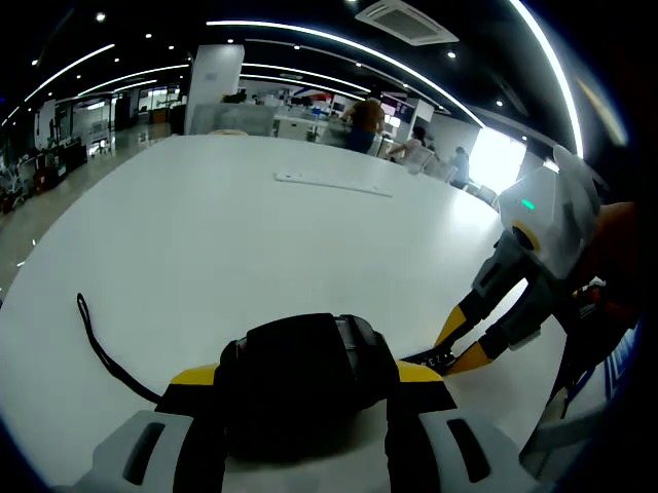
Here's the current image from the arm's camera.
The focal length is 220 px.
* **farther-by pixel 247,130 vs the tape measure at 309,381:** 841 mm.
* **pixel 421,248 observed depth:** 343 mm.
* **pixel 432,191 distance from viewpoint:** 788 mm.
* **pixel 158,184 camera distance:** 315 mm.
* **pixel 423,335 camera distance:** 196 mm.
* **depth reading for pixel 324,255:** 261 mm.
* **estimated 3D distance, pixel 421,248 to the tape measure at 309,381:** 332 mm.
